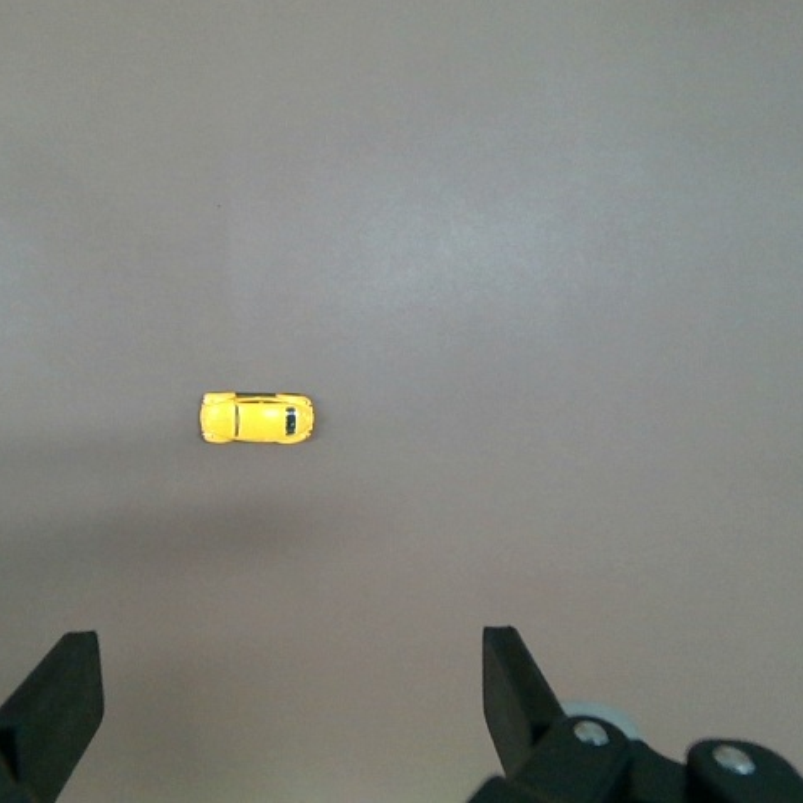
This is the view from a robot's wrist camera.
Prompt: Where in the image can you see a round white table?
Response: can't see any round white table

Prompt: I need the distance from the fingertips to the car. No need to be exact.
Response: 43 centimeters

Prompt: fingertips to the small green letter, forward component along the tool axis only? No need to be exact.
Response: not in frame

